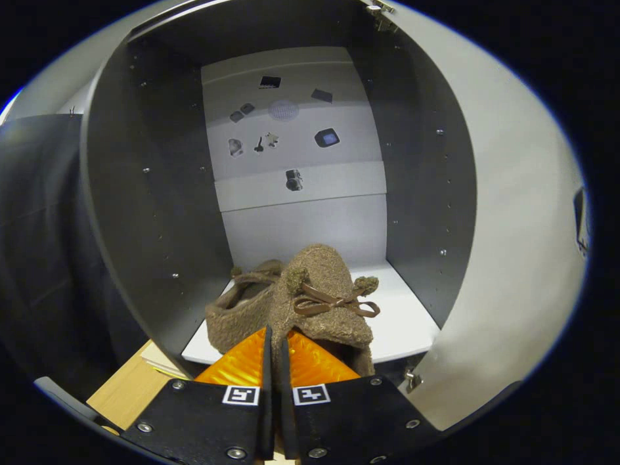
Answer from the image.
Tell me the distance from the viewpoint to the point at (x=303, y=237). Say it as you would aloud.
forty-five centimetres
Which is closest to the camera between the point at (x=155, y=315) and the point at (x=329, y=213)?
the point at (x=155, y=315)
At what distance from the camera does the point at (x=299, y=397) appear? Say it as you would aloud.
six centimetres
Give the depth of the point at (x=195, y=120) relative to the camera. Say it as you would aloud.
thirty-three centimetres
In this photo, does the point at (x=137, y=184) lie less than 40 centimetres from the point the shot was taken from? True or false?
true
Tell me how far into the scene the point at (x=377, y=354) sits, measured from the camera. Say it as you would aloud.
twenty-one centimetres
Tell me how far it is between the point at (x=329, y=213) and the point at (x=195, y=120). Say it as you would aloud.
thirty-five centimetres
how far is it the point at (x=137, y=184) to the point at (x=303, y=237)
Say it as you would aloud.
thirty-three centimetres
